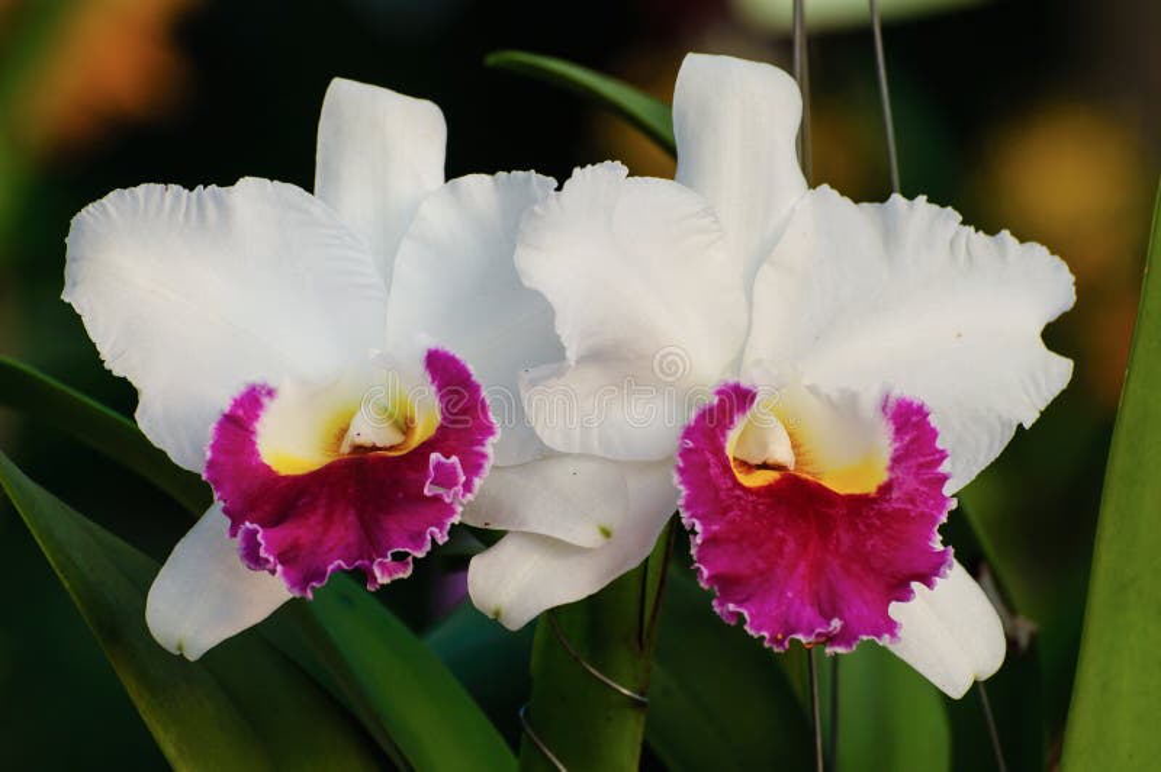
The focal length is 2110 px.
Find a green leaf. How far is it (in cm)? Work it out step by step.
Pixel: (594, 92)
Opposite edges: (497, 51), (672, 126)
Apparent span = √((672 − 497)² + (126 − 51)²) = 190 px
Physical span ≈ 5.6 cm
Distance from the camera = focal length × physical span ÷ apparent span = 2110 × 5.6 ÷ 190 = 62.2 cm
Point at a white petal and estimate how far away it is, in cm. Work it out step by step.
Pixel: (218, 298)
Opposite edges: (64, 298), (383, 289)
Apparent span = √((383 − 64)² + (298 − 289)²) = 319 px
Physical span ≈ 8.0 cm
Distance from the camera = focal length × physical span ÷ apparent span = 2110 × 8.0 ÷ 319 = 52.9 cm
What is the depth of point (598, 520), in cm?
51.0
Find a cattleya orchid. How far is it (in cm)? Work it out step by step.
Pixel: (784, 382)
Opposite edges: (614, 164), (989, 674)
Apparent span = √((989 − 614)² + (674 − 164)²) = 633 px
Physical span ≈ 15.7 cm
Distance from the camera = focal length × physical span ÷ apparent span = 2110 × 15.7 ÷ 633 = 52.3 cm
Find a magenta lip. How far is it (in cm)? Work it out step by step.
Pixel: (351, 491)
Opposite edges: (230, 526), (491, 450)
Apparent span = √((491 − 230)² + (526 − 450)²) = 272 px
Physical span ≈ 6.4 cm
Distance from the camera = focal length × physical span ÷ apparent span = 2110 × 6.4 ÷ 272 = 49.6 cm
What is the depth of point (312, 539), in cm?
49.3
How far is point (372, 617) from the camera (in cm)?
60.6
